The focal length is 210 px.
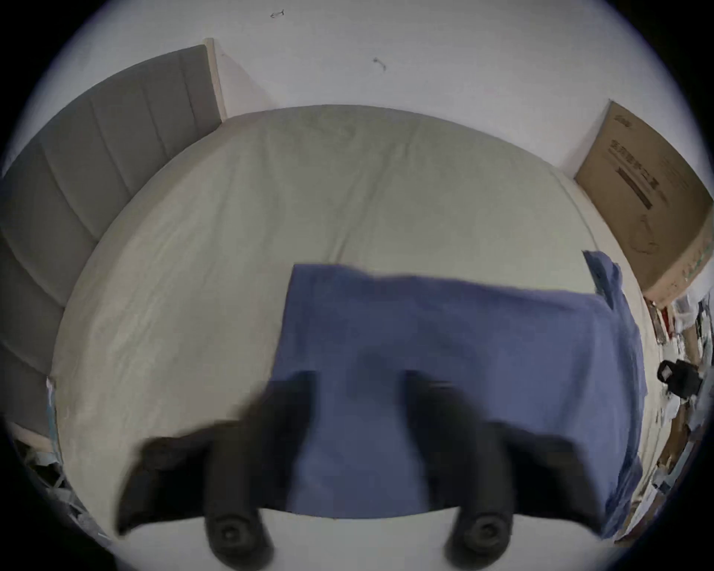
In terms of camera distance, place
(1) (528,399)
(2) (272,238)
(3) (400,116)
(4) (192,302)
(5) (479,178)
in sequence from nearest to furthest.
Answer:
1. (1) (528,399)
2. (4) (192,302)
3. (2) (272,238)
4. (5) (479,178)
5. (3) (400,116)

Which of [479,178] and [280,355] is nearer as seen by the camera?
[280,355]

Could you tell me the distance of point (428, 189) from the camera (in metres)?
0.26

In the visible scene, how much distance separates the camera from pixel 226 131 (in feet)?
1.42

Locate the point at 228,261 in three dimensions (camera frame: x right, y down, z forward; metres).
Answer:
(-0.129, -0.025, 0.186)

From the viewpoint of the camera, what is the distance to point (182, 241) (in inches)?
7.87

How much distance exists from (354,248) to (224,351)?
0.481 feet

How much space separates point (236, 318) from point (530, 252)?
34.1 centimetres

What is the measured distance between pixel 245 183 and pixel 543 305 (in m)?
0.42

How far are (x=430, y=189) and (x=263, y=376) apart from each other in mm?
294

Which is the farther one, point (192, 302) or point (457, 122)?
point (457, 122)

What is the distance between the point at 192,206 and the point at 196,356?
0.761 ft

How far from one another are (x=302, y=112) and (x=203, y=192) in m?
0.46

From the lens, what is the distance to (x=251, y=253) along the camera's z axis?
192 mm

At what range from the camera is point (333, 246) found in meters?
0.20

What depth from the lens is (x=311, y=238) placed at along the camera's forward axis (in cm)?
20.3

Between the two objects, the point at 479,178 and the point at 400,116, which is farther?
the point at 400,116

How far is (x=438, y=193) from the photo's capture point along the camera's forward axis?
0.26 metres

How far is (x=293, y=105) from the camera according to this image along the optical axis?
547mm

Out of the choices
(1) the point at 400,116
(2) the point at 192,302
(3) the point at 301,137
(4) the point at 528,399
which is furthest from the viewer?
(1) the point at 400,116

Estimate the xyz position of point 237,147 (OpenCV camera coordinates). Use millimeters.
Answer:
(-261, -304, 346)

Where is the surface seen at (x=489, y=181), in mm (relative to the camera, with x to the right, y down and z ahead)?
(237, -188, 303)

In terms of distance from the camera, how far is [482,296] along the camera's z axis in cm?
17.7
